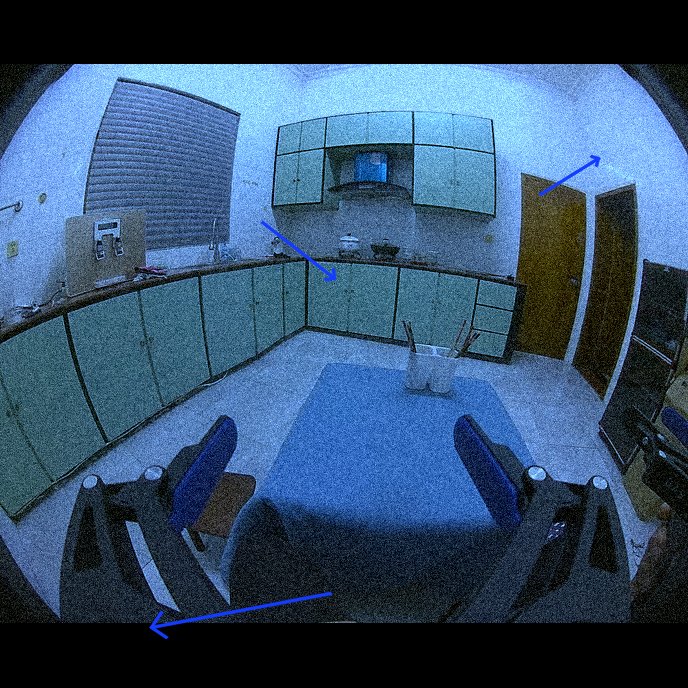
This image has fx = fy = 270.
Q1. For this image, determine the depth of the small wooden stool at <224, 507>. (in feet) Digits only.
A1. 2.0

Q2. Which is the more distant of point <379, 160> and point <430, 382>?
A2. point <379, 160>

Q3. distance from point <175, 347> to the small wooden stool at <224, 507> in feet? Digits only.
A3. 3.5

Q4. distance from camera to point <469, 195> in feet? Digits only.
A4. 6.3

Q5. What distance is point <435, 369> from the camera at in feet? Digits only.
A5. 2.5

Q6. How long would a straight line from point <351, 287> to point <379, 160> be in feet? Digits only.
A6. 4.6

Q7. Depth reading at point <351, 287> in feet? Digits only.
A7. 8.3

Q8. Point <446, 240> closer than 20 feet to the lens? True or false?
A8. True.

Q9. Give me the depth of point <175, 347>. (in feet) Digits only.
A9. 4.3

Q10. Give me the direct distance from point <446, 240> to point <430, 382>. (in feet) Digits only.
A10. 7.6

